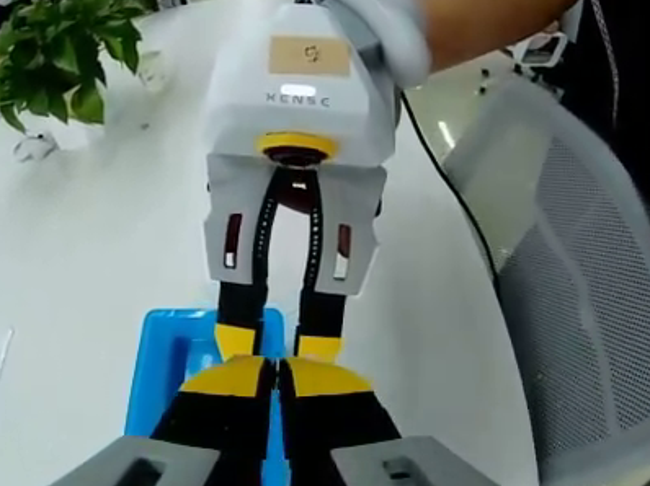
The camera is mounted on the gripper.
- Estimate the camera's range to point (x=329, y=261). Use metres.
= 0.166
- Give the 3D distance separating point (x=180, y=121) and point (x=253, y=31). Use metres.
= 0.537
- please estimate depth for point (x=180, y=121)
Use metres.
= 0.555
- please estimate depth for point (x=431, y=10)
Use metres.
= 0.178
